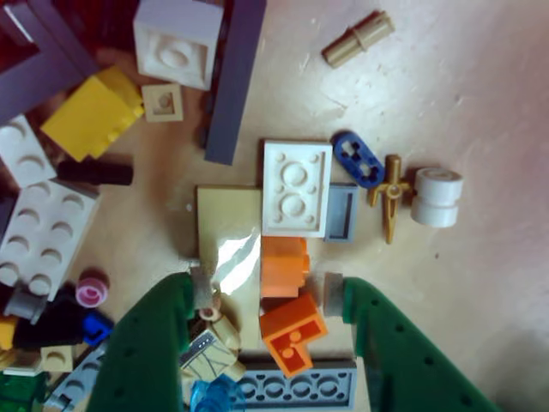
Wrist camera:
Q1. Find the distance between the tan plate located at (227, 249) and the camera. Give it in cm.
A1. 13.7 centimetres

Q2. In three-dimensional space, how far apart are the white two-by-two plate located at (296, 188) and the point at (464, 145) (cm)?
A2. 8.0 centimetres

Q3. I need to know if the white two-by-two plate located at (296, 188) is closer than 5 centimetres to the camera. (Y/N)
A3. N

Q4. Say the depth of the point at (49, 105). Give it in cm.
A4. 11.5 centimetres

Q5. Based on this photo, what's the distance between the tan plate located at (227, 249) and the point at (124, 209) (cm)?
A5. 5.1 centimetres

Q6. Roughly how far is the point at (59, 23) from the point at (433, 204) in the actual scene (cm)?
A6. 15.4 centimetres

